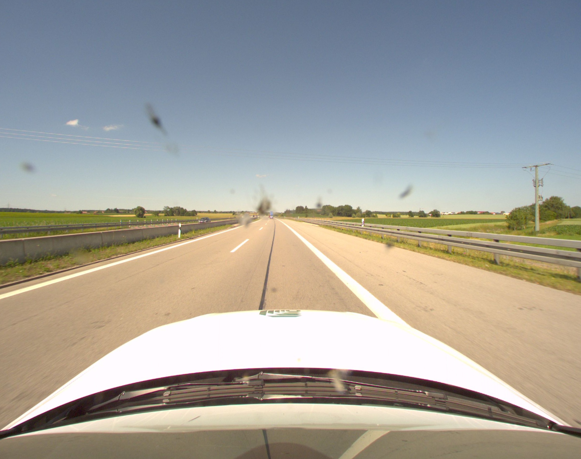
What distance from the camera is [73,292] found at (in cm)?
516

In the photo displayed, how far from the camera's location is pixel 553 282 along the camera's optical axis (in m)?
5.57

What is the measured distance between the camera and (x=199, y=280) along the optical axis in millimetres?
6050

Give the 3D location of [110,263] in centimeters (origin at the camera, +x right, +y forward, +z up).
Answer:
(-637, 862, -117)

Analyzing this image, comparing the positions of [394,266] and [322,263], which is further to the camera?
[322,263]

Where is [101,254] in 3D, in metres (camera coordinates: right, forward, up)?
(-7.67, 9.89, -0.99)

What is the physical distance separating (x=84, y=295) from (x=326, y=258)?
664 centimetres

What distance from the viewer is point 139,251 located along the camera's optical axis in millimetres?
11728

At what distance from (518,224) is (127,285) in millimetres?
86200

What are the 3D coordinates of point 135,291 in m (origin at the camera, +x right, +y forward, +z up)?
(-3.26, 5.21, -1.29)

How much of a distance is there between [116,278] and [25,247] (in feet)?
13.9

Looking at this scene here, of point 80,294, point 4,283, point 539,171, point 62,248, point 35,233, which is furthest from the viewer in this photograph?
point 539,171

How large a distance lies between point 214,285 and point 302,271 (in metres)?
2.40

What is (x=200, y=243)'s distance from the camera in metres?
14.6

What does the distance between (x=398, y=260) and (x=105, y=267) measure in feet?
31.6

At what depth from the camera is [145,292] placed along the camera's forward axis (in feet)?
16.8

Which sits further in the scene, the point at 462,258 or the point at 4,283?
the point at 462,258

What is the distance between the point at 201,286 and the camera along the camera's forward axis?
18.3 feet

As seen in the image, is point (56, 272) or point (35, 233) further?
point (35, 233)

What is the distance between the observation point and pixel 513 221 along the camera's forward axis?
62.6 metres

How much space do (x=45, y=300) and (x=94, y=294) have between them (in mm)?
775

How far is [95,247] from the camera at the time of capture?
10.5m

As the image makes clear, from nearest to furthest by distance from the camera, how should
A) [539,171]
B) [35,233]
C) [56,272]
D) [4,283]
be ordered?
[4,283], [56,272], [35,233], [539,171]
